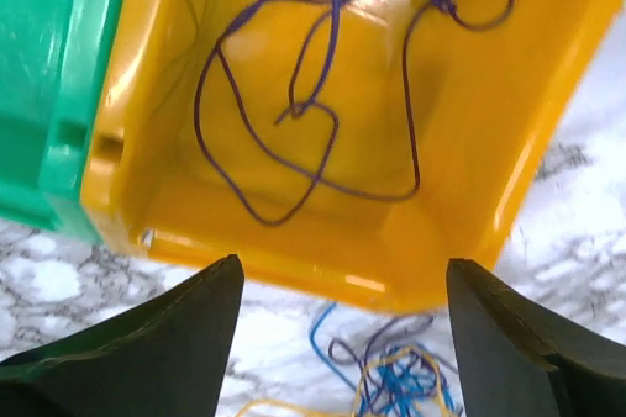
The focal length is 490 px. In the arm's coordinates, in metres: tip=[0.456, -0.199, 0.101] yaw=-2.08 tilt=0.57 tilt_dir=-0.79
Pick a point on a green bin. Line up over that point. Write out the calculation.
Green bin: at (33, 57)
Spot straight below the gripper: (326, 202)
Gap right in the image: about -0.107 m
Gap up in the image: about 0.063 m
Image right, in the arm's axes = (cos(yaw), sin(yaw)) = (cos(-2.08), sin(-2.08)) = (-0.487, -0.873)
Image up, in the arm's axes = (-sin(yaw), cos(yaw)) = (0.873, -0.487)
Move = gap right * image right + gap up * image up = -0.107 * (-0.487, -0.873) + 0.063 * (0.873, -0.487) = (0.107, 0.063) m
Goal = tip + move = (0.456, -0.199) + (0.107, 0.063) = (0.563, -0.136) m
Distance to move = sqrt(0.107^2 + 0.063^2) = 0.124 m
Lined up before the move (within 0.02 m)? 0.124 >= 0.02, so no
